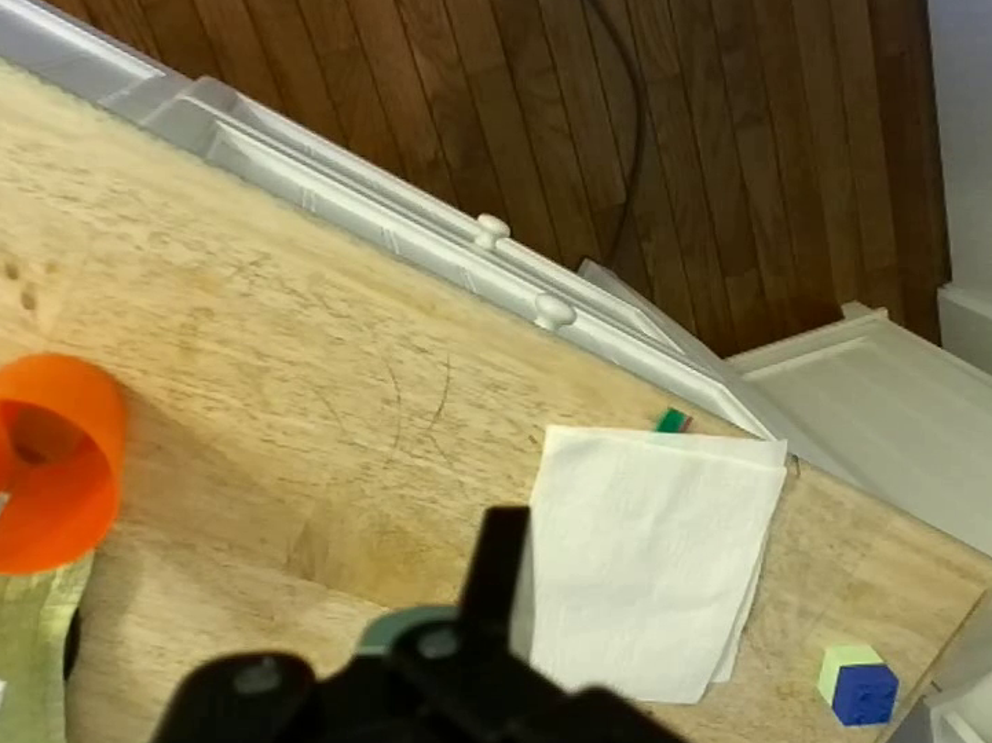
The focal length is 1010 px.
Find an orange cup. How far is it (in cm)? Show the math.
Location: (62, 502)
Opposite edges: (0, 574), (17, 360)
Size in the image = sqrt((17 - 0)^2 + (574 - 360)^2) = 215 px
True size: about 8.5 cm
Distance from the camera = focal length * true size / size in the image = 1010 * 8.5 / 215 = 39.9 cm
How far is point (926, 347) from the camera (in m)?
1.458
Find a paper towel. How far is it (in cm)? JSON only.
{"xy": [647, 564], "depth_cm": 57.9}
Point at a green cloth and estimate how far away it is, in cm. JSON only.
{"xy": [29, 723], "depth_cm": 46.6}
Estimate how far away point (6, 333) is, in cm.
44.2
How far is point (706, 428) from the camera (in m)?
0.558
